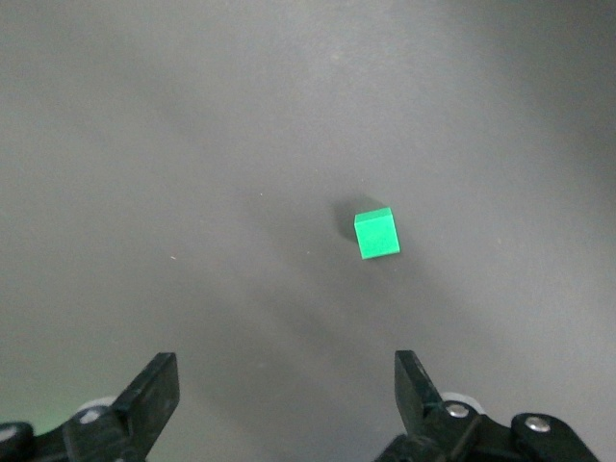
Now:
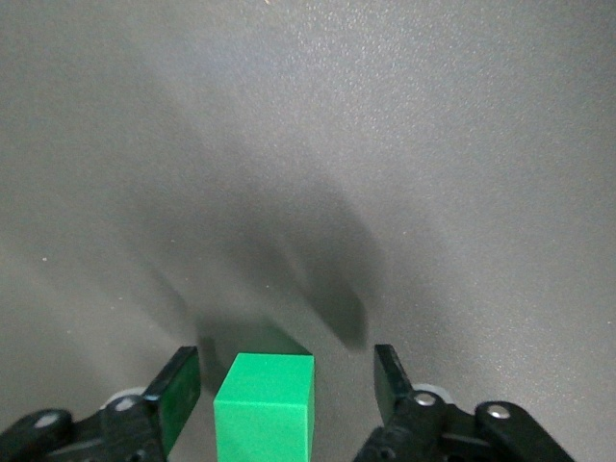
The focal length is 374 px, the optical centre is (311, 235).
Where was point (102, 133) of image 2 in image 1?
[281, 130]
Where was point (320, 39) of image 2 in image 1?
[363, 67]
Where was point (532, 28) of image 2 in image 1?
[448, 37]
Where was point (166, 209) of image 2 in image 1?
[313, 155]
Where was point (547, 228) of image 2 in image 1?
[479, 117]
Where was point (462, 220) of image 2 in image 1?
[441, 124]
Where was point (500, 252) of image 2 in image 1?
[462, 133]
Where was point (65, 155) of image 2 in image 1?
[267, 144]
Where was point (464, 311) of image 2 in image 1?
[453, 164]
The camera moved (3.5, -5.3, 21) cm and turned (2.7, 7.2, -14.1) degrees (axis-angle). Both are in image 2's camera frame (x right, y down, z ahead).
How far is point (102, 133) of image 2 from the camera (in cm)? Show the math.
In image 1: (281, 130)
Lens distortion: small
With the camera's turn undone = (281, 130) rotated by (-2.7, -7.2, 14.1) degrees = (259, 137)
Parallax in x = 259 - 102 = 157 px
Pixels from centre = 259 - 311 = -52 px
Depth = (focal length * move right - pixels from centre * move ahead) / parallax = (374 * 3.5 - (-52) * 21) / 157 = (1309 - (-1092)) / 157 = 2401 / 157 = 15.3 cm
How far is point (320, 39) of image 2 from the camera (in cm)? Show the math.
In image 1: (363, 67)
Lens distortion: small
With the camera's turn undone = (363, 67) rotated by (-2.7, -7.2, 14.1) degrees = (351, 101)
Parallax in y = 101 - 39 = 62 px
Pixels from centre = 101 - 235 = -134 px
Depth = (focal length * move down - pixels from centre * move ahead) / parallax = (374 * (-5.3) - (-134) * 21) / 62 = (-1982.2 - (-2814)) / 62 = 831.8 / 62 = 13.4 cm
